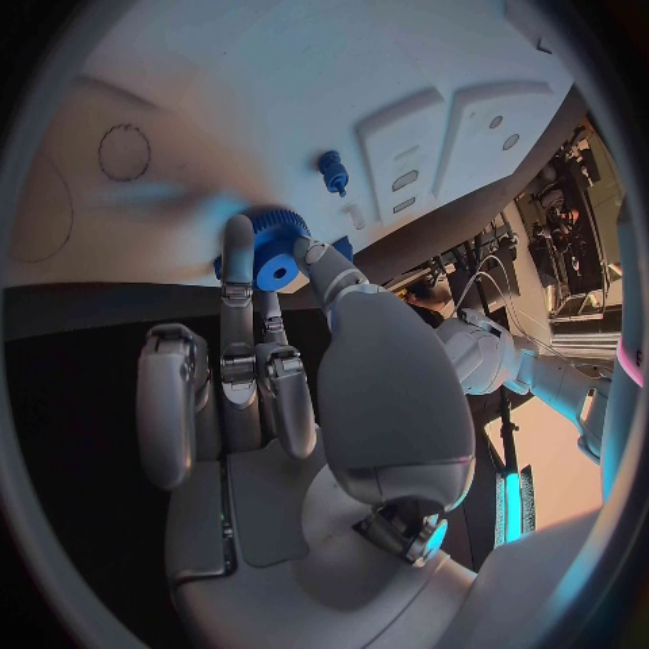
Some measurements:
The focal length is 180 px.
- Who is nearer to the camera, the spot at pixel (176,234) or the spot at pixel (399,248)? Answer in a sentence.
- The nearer one is the spot at pixel (176,234).
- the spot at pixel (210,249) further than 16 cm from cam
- No.
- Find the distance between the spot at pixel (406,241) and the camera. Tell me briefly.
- Depth: 28.1 cm.
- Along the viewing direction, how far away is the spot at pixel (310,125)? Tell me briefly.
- Around 6.7 cm.
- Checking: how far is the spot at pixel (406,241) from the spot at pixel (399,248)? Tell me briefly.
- 2.0 cm
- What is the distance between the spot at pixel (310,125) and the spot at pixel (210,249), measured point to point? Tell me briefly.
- About 9.5 cm, straight-line.
